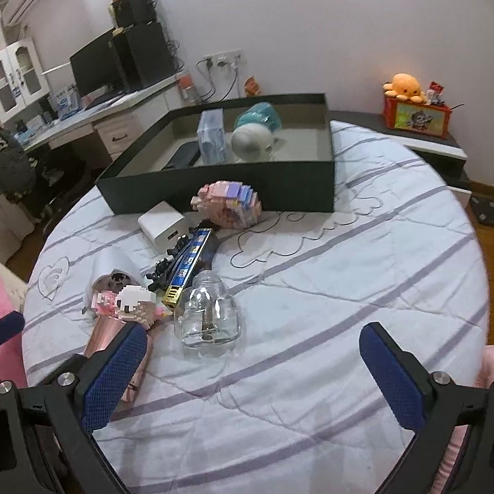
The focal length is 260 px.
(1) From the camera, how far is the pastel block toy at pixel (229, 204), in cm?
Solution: 21.3 cm
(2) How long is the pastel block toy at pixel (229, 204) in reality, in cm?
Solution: 6.7 cm
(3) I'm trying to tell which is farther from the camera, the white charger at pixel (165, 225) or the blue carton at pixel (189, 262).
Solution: the white charger
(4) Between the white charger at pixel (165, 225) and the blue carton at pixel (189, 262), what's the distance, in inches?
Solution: 2.4 in
